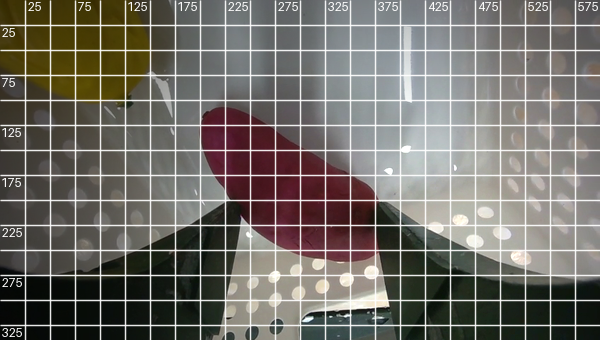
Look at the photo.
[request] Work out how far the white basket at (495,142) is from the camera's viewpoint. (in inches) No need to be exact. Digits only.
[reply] 7
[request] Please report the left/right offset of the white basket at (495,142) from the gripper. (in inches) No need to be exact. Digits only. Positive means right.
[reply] +4
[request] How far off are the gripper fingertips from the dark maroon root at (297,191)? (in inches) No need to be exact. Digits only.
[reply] 1
